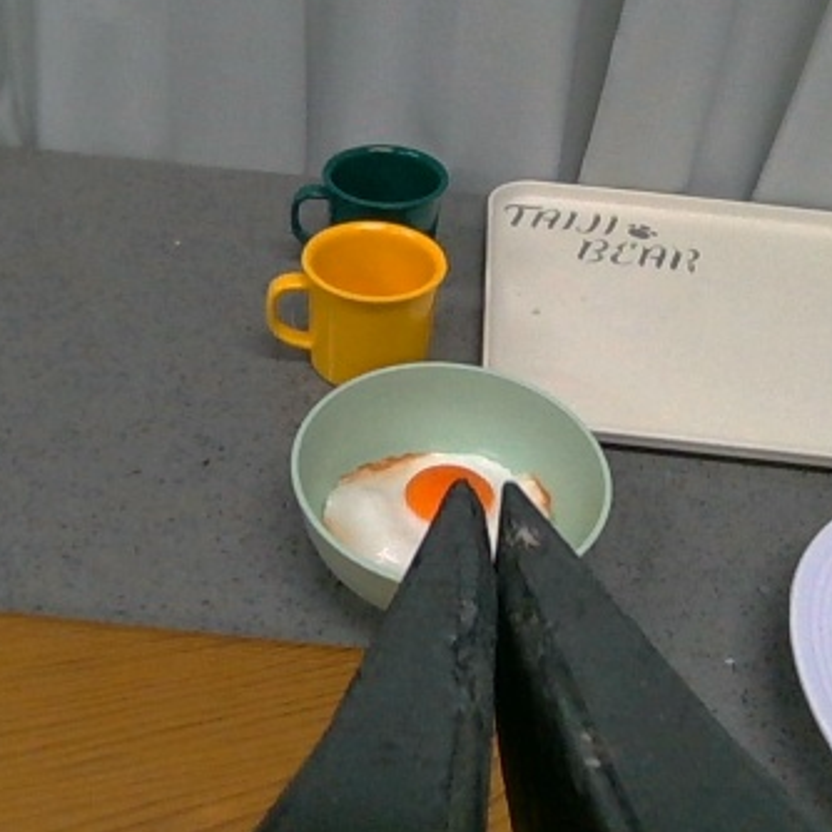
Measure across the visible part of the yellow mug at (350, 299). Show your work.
Real size ≈ 8.7 cm
Edge pixels: (272, 281), (432, 319)
Size in the image = √((432 - 272)² + (319 - 281)²) = 164 px
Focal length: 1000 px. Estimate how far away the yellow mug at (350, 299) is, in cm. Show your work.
Distance from the camera = focal length · real size / size in the image = 1000 · 8.7 / 164 = 53.0 cm
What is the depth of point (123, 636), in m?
0.394
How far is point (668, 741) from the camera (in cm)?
6.6
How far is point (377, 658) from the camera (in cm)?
7.3
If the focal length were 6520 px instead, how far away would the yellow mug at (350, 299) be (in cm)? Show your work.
Distance from the camera = focal length · real size / size in the image = 6520 · 8.7 / 164 = 345.9 cm
